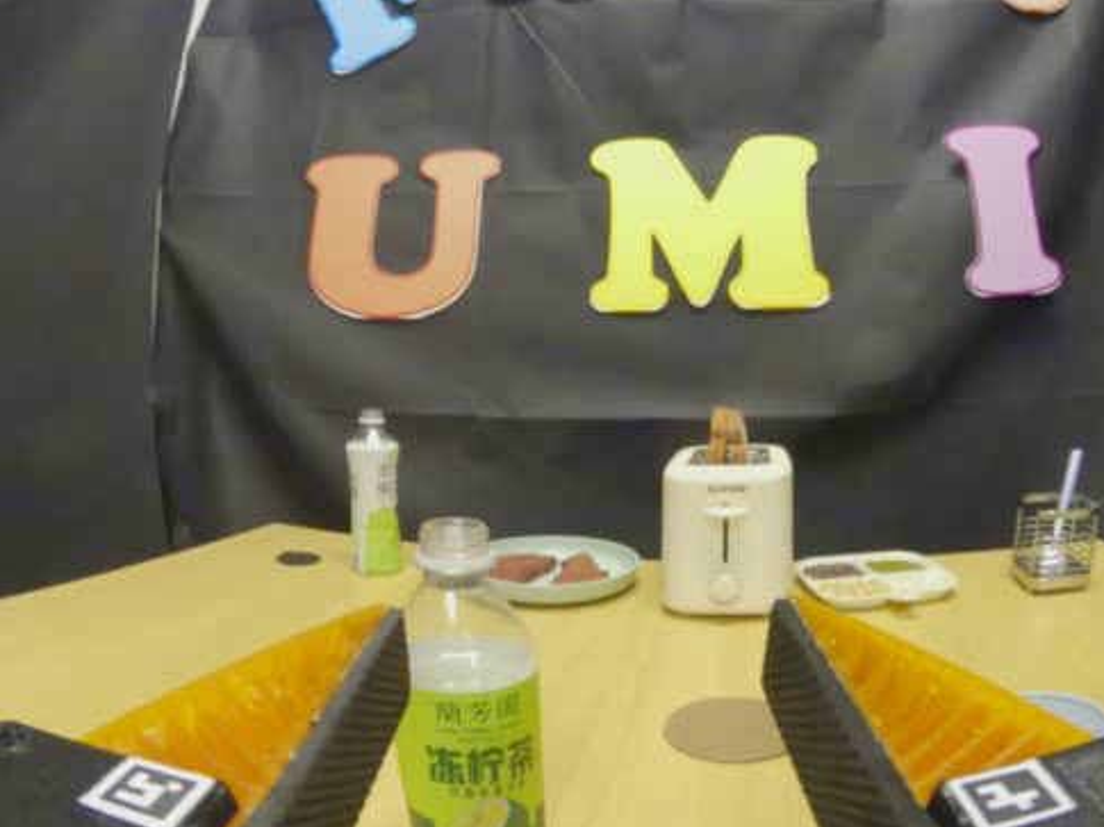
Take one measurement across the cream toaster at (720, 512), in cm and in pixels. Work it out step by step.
Actual span: about 11.3 cm
Endpoints: (663, 512), (791, 512)
Apparent span = 791 - 663 = 128 px
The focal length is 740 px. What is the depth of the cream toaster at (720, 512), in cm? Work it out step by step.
Distance from the camera = focal length * actual span / apparent span = 740 * 11.3 / 128 = 65.3 cm
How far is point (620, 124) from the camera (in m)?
1.040
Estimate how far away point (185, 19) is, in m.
0.960
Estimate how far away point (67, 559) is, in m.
0.716
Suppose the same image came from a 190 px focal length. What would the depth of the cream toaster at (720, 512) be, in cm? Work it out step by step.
Distance from the camera = focal length * actual span / apparent span = 190 * 11.3 / 128 = 16.8 cm
